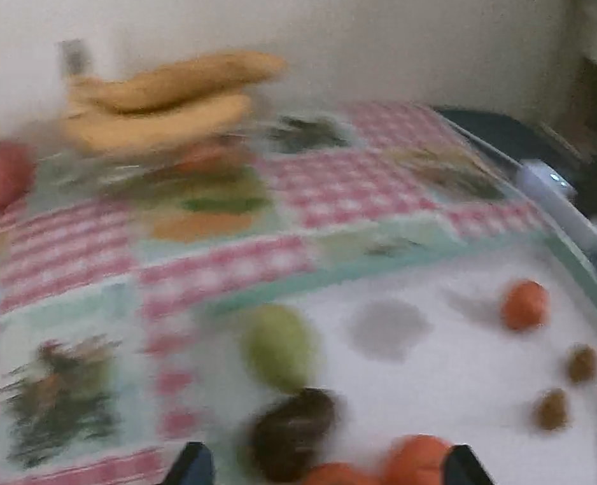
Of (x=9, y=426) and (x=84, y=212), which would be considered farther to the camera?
(x=84, y=212)

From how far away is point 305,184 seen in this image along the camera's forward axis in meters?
0.346

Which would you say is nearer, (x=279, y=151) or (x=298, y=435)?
(x=298, y=435)

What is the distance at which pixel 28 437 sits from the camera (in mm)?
174

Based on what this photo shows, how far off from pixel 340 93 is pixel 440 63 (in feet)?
0.519

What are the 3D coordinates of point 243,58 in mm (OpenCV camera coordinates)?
(-52, -175, 336)

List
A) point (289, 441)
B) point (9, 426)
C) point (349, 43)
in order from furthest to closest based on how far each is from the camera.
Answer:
point (349, 43), point (9, 426), point (289, 441)

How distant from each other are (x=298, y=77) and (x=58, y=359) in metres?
0.410

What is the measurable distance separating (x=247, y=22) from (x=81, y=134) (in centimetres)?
23.8

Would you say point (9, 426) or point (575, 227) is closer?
point (9, 426)

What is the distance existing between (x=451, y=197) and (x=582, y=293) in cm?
14.5

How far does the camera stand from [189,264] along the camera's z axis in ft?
0.880

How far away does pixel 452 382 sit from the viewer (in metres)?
0.212

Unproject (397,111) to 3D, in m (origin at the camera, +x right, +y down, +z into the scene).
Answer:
(0.126, -0.181, 0.494)

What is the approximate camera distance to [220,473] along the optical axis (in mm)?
171

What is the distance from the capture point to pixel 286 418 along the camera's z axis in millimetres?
161

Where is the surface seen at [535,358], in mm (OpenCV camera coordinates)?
(165, 72, 227)

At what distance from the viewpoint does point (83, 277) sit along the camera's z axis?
0.258 metres

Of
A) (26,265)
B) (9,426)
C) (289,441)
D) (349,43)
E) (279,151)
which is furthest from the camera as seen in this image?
(349,43)

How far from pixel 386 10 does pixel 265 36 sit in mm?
155

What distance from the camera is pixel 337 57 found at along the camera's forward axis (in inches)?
18.33

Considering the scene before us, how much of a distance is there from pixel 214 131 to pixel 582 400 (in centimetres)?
35.4

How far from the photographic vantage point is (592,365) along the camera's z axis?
20.0 cm
